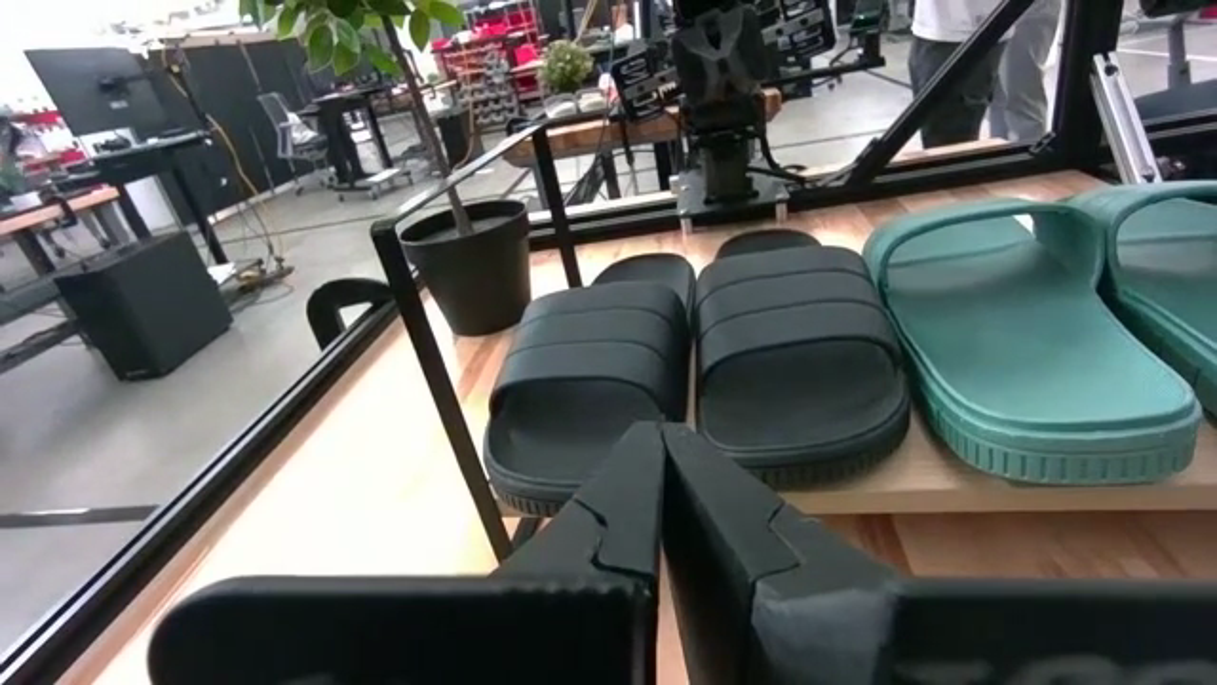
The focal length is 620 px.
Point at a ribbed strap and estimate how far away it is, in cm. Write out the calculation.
Position in the image: (822, 322)
Edges: (700, 344), (892, 331)
Apparent size = sqrt((892 - 700)^2 + (344 - 331)^2) = 192 px
Actual size: about 8.5 cm
Distance = focal length * actual size / apparent size = 620 * 8.5 / 192 = 27.4 cm
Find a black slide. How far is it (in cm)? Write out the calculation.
Position in the image: (801, 364)
Edges: (699, 369), (903, 365)
Apparent size = sqrt((903 - 699)^2 + (369 - 365)^2) = 204 px
Actual size: about 8.8 cm
Distance = focal length * actual size / apparent size = 620 * 8.8 / 204 = 26.7 cm
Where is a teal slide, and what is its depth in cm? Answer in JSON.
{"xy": [1058, 408], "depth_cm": 23.8}
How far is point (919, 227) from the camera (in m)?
0.34
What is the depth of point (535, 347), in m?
0.31
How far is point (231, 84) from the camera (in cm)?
458.3
